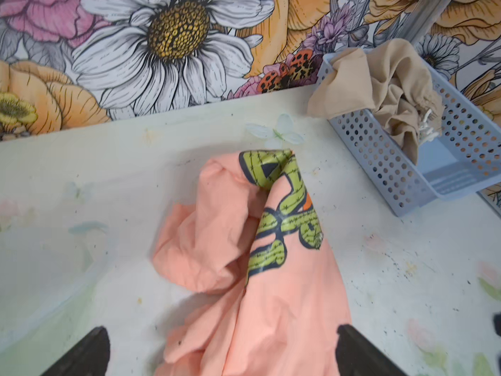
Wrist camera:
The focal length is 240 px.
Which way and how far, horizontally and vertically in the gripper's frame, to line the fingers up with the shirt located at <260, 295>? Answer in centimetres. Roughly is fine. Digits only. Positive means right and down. [4, 12]
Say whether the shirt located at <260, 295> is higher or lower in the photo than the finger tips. higher
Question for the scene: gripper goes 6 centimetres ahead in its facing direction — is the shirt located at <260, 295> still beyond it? yes
